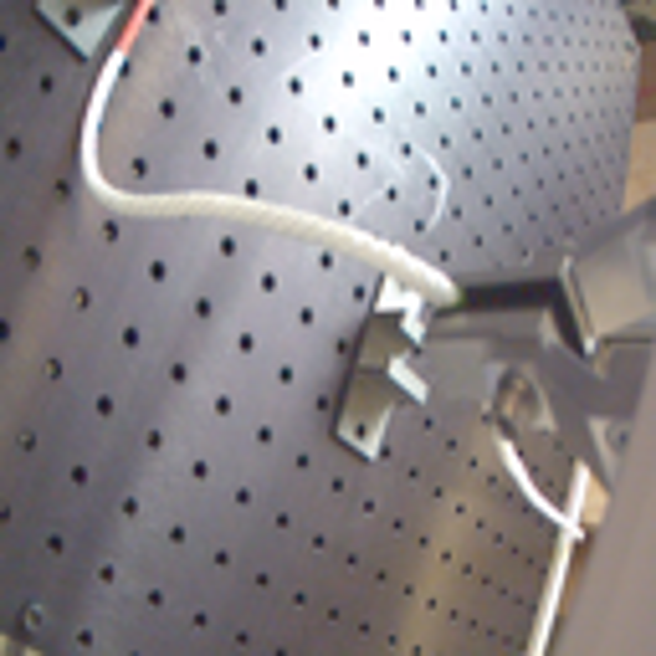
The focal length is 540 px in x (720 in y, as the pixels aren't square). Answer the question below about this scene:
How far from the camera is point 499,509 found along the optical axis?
1.203 feet

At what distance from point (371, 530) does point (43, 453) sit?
179 millimetres

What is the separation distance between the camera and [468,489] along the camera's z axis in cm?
34.6

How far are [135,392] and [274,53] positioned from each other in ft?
0.46

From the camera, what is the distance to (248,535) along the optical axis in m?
0.26

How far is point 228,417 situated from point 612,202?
402mm

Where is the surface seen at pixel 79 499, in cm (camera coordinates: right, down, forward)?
(-10.8, 5.4, 20.8)

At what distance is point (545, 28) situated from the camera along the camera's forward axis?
399 millimetres

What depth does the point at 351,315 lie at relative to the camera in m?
0.29

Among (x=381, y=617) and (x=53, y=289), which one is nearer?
(x=53, y=289)

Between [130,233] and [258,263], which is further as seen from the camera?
[258,263]

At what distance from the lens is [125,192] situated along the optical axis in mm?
217

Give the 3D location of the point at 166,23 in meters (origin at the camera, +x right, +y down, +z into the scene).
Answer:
(-0.077, -0.107, 0.225)

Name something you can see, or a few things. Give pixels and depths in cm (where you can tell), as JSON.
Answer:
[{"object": "held cable", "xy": [238, 212]}, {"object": "fixture", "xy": [386, 386], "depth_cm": 28.2}]

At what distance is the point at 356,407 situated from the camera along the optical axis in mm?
285

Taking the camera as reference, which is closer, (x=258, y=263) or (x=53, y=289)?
(x=53, y=289)

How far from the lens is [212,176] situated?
0.790ft
